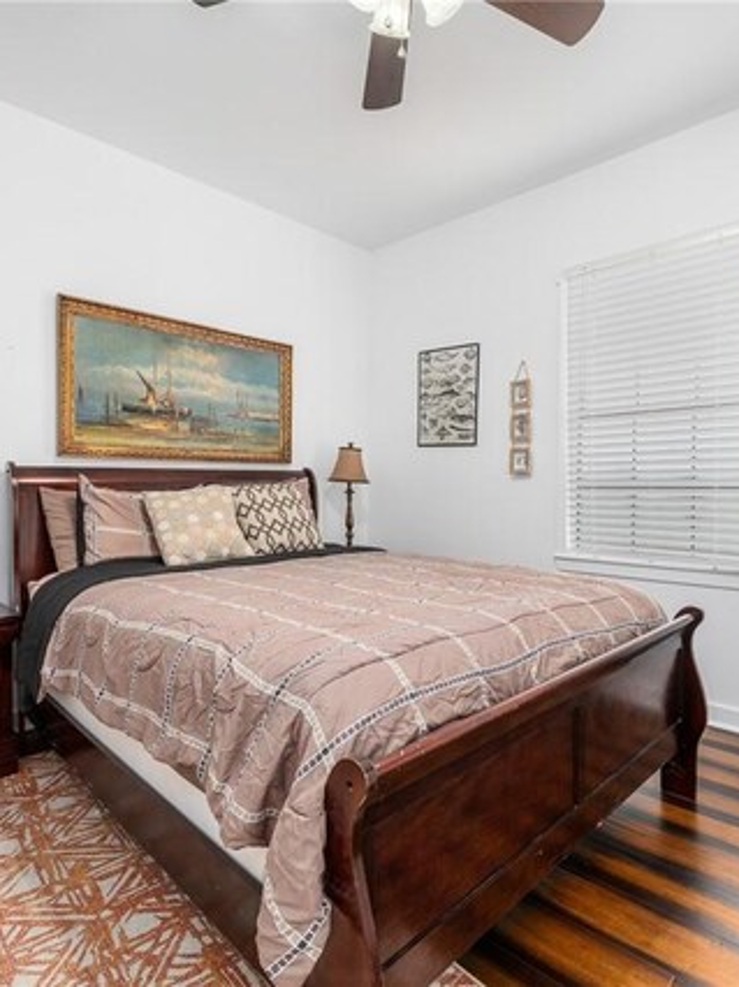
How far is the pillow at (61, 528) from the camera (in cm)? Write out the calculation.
Edge pixels: (57, 487), (60, 571)
Physical size ≈ 38.5 cm
Size in pixels = √((60 − 57)² + (571 − 487)²) = 84 px
Focal length ≈ 630 px
Depth = focal length × physical size / size in pixels = 630 × 38.5 / 84 = 288.8 cm
